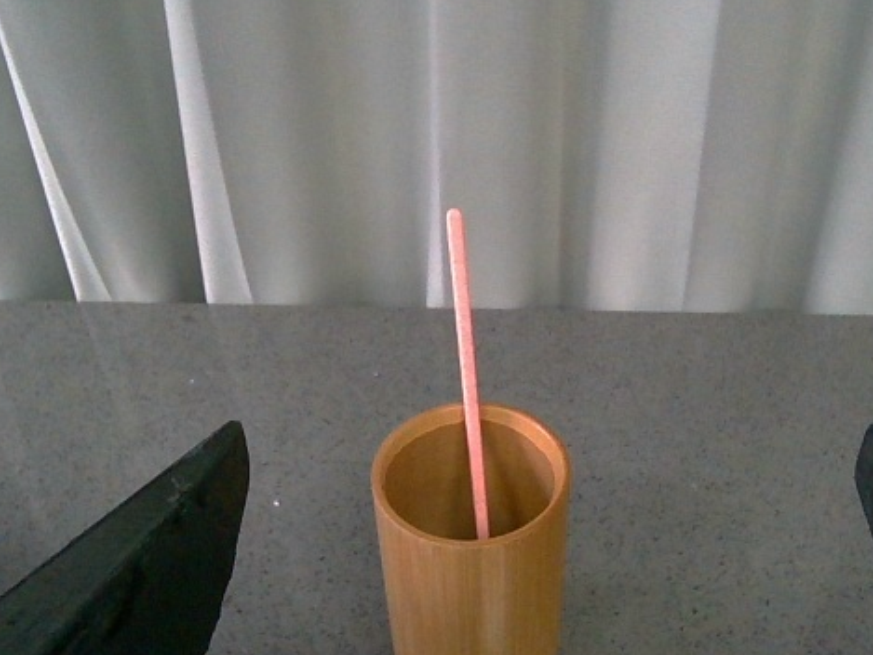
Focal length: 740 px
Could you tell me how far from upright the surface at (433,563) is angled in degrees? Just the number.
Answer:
0
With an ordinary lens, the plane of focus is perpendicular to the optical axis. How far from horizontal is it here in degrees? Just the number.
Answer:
56
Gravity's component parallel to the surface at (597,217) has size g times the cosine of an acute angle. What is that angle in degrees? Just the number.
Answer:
2
